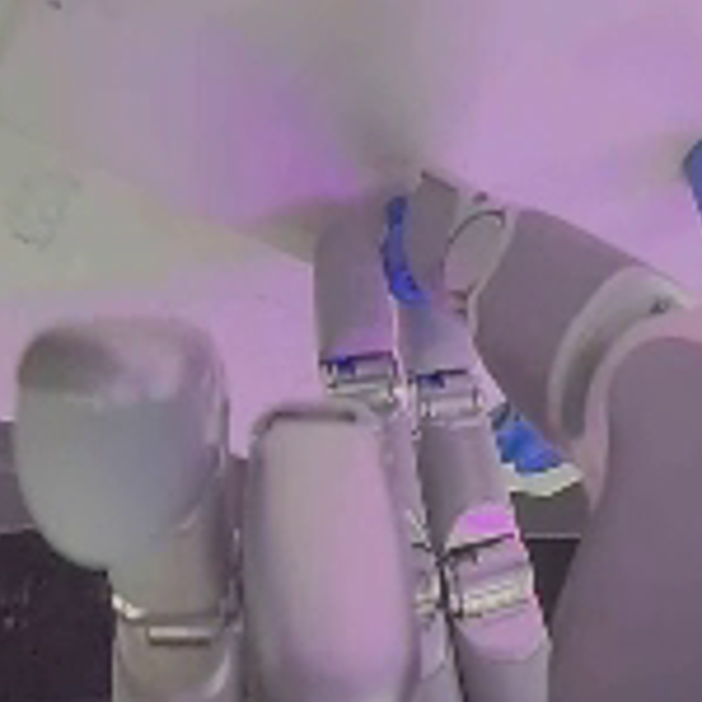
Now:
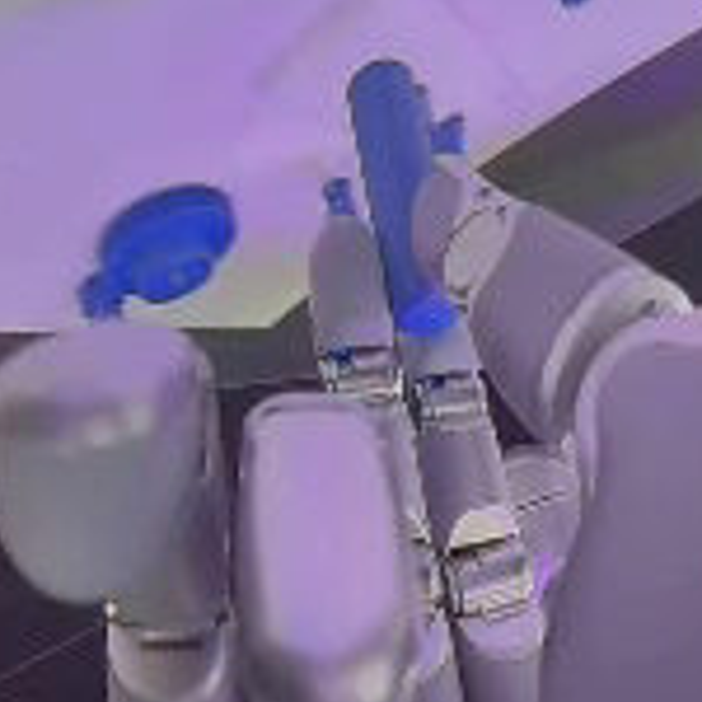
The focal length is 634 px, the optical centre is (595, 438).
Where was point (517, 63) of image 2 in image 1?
out of view
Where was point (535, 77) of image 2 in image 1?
out of view
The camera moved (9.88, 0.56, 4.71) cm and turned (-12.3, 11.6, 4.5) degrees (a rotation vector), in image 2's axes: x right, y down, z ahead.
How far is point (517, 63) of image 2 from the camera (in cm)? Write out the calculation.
Same point in image 1: out of view, so can't triangulate
Depth ≈ 27.0 cm
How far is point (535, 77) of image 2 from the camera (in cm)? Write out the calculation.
Same point in image 1: out of view, so can't triangulate
Depth ≈ 29.2 cm
